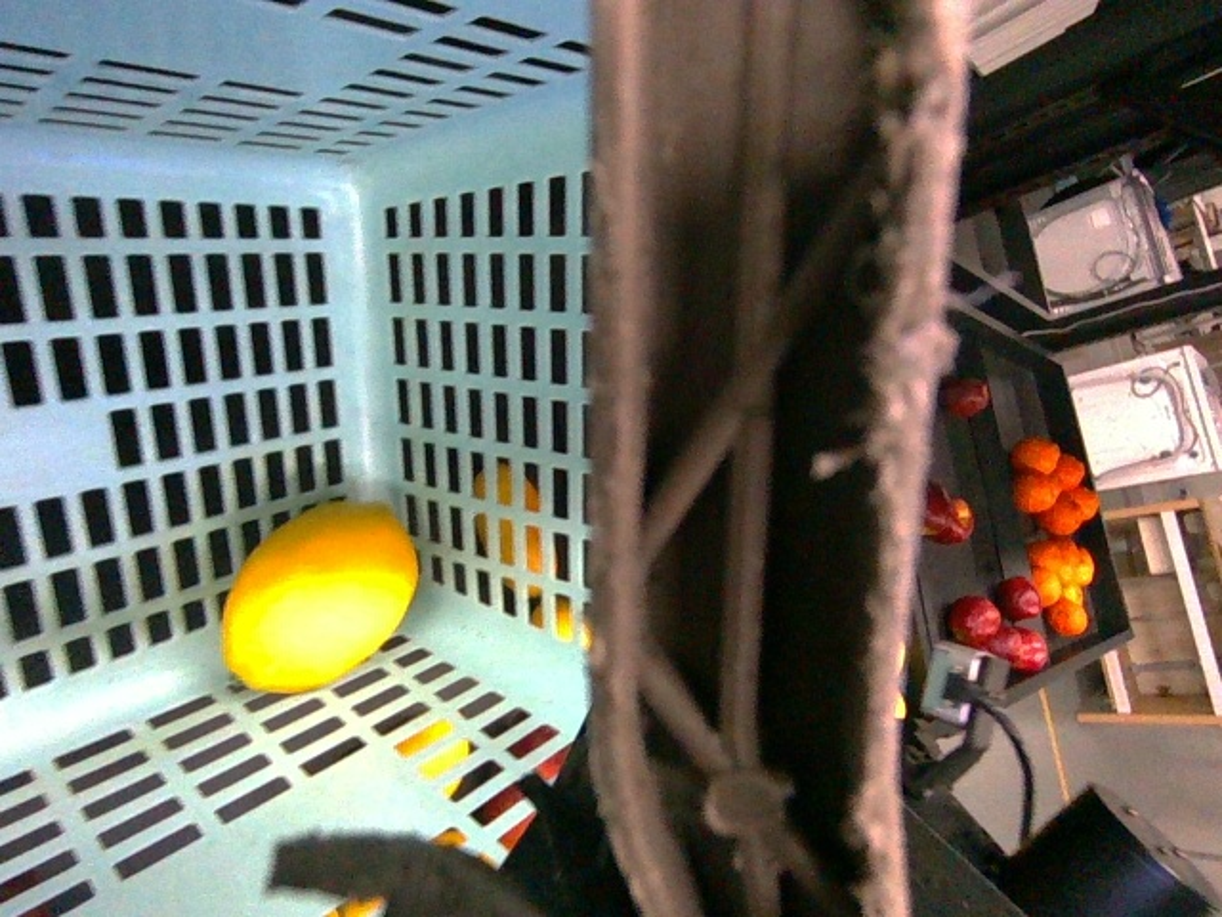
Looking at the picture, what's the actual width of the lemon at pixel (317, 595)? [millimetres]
Around 85 mm, I'd say.
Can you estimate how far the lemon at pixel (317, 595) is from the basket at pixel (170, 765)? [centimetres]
The distance is about 7.5 cm.
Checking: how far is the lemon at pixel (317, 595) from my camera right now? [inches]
Roughly 11.4 in from the viewpoint.
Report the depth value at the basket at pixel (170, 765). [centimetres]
Roughly 26.8 cm.
